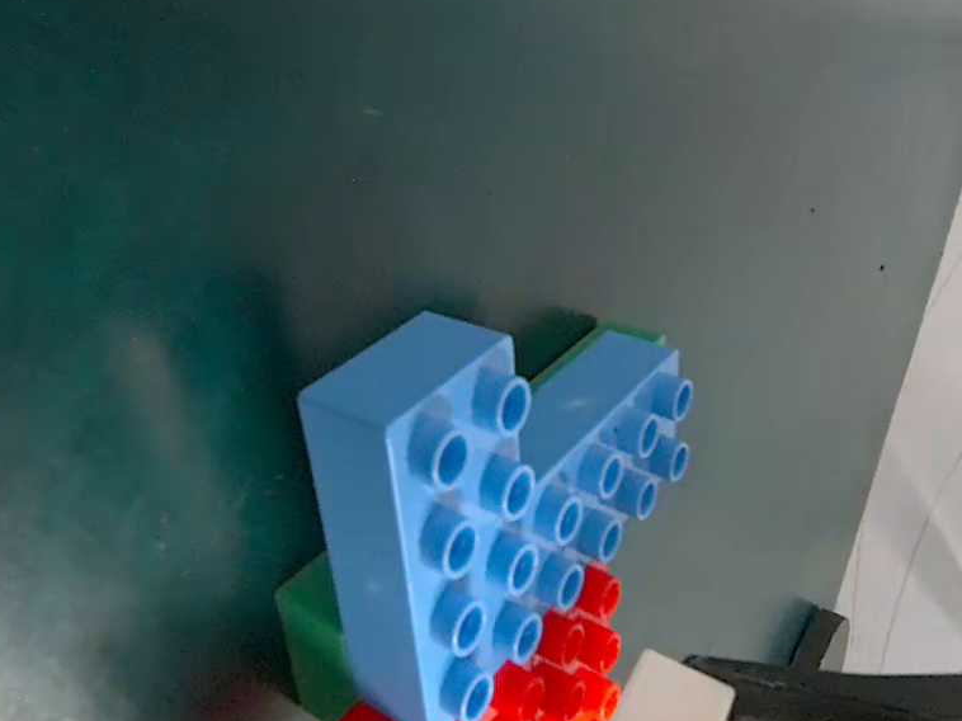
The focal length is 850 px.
Q1. What depth does the camera see the blue brick at (411, 422) at, in meters?
A1. 0.126

Q2. Hey, how wide's the blue brick at (411, 422), in meters?
A2. 0.035

Q3. Length of the blue brick at (411, 422) (longest side), in meters?
A3. 0.068

